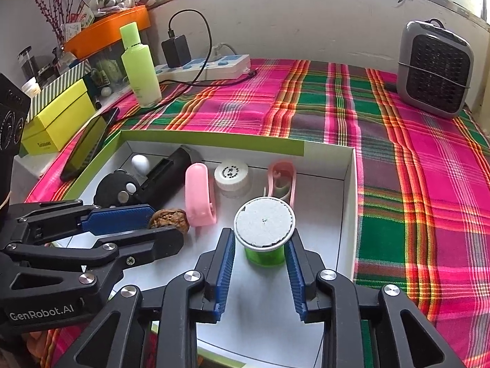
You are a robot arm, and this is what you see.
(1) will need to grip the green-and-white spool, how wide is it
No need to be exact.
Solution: 3 cm
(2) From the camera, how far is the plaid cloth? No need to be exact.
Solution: 12 cm
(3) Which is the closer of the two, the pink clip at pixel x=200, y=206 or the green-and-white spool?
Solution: The green-and-white spool
